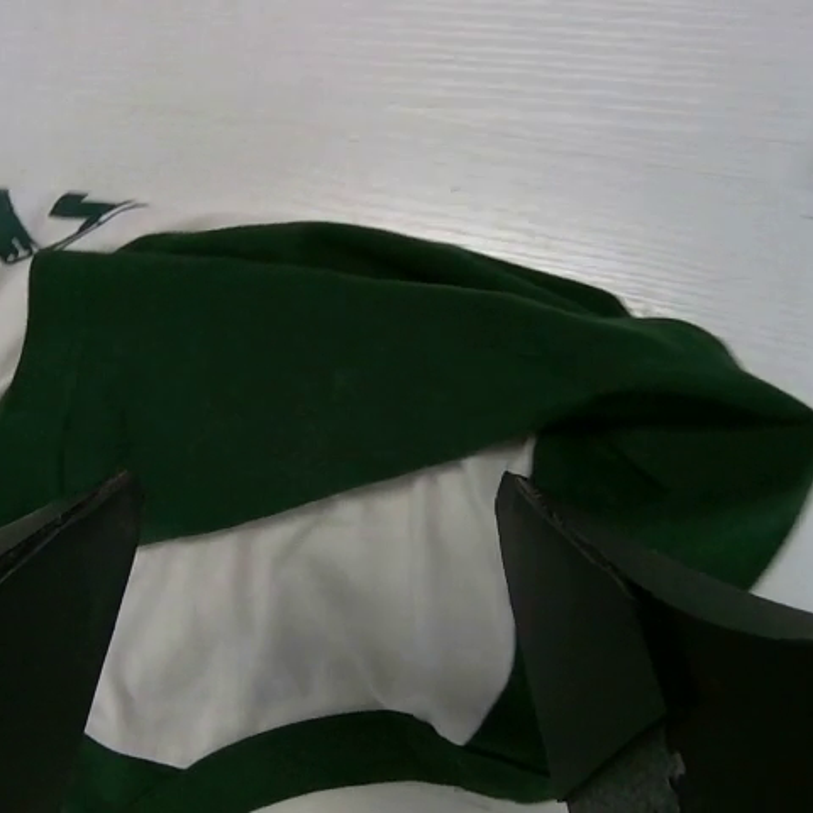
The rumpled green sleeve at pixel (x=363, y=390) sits 7.2 cm from the gripper's fingertips.
